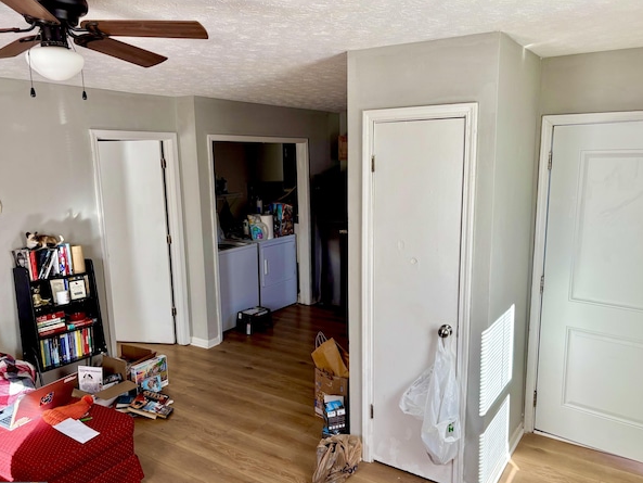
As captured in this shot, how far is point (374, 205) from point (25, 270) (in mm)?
2375

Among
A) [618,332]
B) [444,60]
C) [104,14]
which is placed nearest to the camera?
[104,14]

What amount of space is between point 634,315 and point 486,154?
1354 mm

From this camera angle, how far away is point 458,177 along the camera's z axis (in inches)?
96.4

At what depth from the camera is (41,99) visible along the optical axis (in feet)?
11.7

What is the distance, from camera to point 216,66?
3061mm

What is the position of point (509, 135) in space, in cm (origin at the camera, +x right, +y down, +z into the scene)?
(92, -52, 251)

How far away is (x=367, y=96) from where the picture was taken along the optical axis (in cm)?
263

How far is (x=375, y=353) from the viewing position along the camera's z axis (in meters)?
2.84

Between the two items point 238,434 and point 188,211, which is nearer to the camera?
point 238,434

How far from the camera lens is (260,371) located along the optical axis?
4237 mm

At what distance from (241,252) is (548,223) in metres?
3.16

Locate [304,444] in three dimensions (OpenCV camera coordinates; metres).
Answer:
(-0.11, 1.27, 3.17)

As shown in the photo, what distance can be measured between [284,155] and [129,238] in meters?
2.26

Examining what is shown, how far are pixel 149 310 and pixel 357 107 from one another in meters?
3.10

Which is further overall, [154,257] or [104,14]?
[154,257]

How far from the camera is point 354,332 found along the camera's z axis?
2.92 meters

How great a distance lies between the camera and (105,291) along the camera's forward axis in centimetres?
408

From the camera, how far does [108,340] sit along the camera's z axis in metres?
4.15

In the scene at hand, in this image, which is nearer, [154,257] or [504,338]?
[504,338]

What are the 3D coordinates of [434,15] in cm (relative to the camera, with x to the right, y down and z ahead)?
(45, -90, 203)

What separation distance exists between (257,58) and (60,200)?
195cm

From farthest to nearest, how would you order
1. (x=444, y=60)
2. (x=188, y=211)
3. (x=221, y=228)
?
1. (x=221, y=228)
2. (x=188, y=211)
3. (x=444, y=60)
